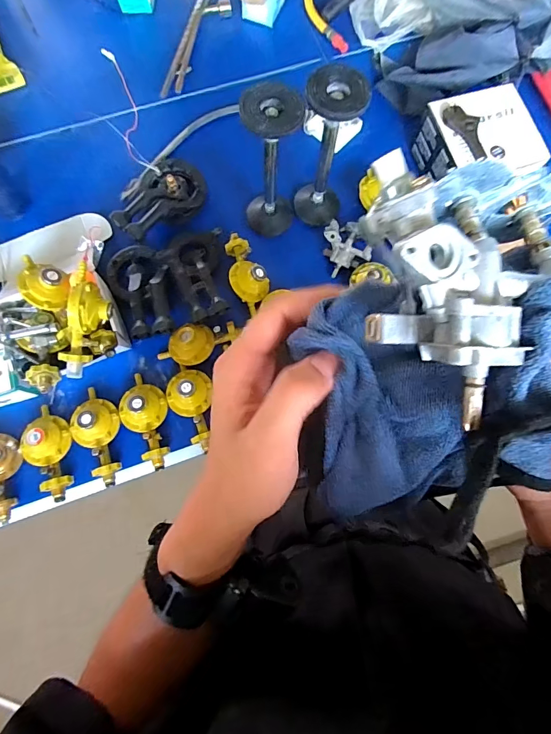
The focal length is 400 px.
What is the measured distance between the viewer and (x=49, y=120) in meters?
0.87

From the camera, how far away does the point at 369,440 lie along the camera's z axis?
0.21 m

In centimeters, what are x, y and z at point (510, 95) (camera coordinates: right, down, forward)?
(47.2, -54.6, 80.0)

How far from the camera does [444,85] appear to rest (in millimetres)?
863

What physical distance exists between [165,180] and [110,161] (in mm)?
172

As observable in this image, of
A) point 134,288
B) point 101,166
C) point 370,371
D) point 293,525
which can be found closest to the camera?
point 370,371

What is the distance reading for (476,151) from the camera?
752mm

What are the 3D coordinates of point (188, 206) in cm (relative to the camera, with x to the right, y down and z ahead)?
(-17.8, -32.9, 81.3)

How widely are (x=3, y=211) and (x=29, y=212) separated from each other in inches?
1.93

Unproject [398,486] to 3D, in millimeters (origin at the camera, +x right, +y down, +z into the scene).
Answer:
(66, 64, 214)

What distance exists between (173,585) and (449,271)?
0.746ft

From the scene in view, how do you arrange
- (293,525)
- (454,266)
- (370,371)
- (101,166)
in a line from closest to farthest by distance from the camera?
1. (454,266)
2. (370,371)
3. (293,525)
4. (101,166)

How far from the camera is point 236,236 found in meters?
0.79

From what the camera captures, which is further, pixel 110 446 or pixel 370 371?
pixel 110 446

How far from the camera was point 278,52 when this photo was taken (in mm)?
961

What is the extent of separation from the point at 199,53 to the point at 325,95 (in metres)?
0.55

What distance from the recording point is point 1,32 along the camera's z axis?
970mm

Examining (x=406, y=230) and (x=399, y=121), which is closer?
(x=406, y=230)

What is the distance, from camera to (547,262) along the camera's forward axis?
0.18m

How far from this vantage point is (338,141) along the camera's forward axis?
88.2 centimetres

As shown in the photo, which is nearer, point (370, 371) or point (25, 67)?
point (370, 371)

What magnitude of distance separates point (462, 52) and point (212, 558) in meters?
1.08

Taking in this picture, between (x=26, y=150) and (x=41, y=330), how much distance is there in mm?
414
